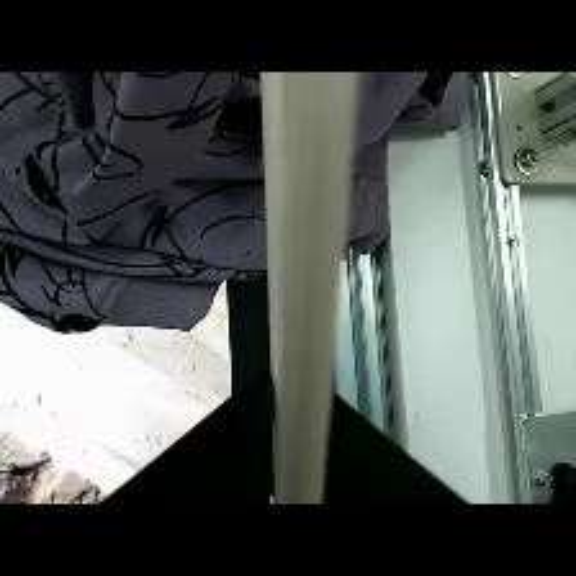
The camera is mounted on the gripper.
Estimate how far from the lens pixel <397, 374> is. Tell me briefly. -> In this image, the depth of pixel <397, 374> is roughly 40.5 cm.
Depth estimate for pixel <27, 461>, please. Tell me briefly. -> Measured from the camera, pixel <27, 461> is 31.7 cm away.
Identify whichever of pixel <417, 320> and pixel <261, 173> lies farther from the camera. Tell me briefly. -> Comparing pixel <261, 173> and pixel <417, 320>, the more distant object is pixel <417, 320>.
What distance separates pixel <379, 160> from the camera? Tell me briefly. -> Relative to the camera, pixel <379, 160> sits at a depth of 38.9 cm.
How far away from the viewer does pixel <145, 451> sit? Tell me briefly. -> The distance between the lens and pixel <145, 451> is 33.7 cm.
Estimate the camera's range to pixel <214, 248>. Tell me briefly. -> The estimated depth of pixel <214, 248> from the camera is 34.6 cm.
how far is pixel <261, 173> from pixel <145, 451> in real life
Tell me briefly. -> Measured in 3D, the distance from pixel <145, 451> to pixel <261, 173> is 16.7 cm.
